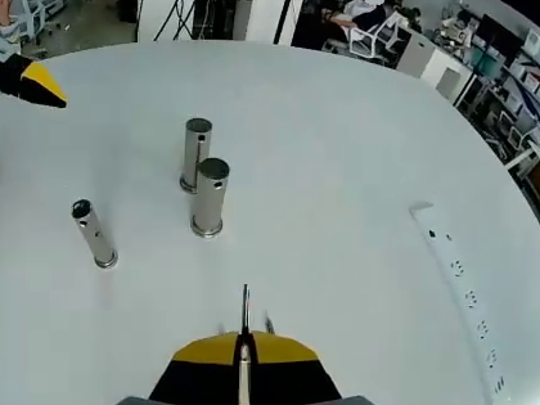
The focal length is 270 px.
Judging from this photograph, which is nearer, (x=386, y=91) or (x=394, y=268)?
(x=394, y=268)

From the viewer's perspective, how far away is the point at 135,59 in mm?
363

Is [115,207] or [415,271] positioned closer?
[115,207]

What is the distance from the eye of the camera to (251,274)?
0.200 metres

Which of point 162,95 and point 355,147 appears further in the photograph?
point 355,147

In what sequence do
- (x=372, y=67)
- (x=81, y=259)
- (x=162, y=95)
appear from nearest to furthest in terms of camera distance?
(x=81, y=259) < (x=162, y=95) < (x=372, y=67)

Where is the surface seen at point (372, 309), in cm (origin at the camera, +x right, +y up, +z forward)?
(9.0, -8.9, 20.8)

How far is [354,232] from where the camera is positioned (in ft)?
0.832

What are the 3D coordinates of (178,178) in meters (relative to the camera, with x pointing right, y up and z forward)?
(-0.083, 0.023, 0.237)

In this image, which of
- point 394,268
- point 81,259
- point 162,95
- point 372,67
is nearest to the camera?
point 81,259

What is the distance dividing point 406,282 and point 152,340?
229mm

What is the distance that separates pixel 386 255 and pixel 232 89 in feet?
0.944

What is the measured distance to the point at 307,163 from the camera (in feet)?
0.968

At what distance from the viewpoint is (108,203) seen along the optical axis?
20.0cm

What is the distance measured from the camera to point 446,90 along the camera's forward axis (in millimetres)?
2766

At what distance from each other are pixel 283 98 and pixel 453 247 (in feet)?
1.013

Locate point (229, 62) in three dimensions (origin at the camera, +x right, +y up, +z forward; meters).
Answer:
(-0.061, 0.239, 0.414)

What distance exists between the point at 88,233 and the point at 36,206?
4.17 inches

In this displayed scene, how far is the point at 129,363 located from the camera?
0.441 feet

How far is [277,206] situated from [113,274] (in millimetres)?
150

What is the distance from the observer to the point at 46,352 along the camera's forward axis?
0.115 meters

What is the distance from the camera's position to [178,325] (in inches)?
6.33

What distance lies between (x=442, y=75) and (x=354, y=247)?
3.585m
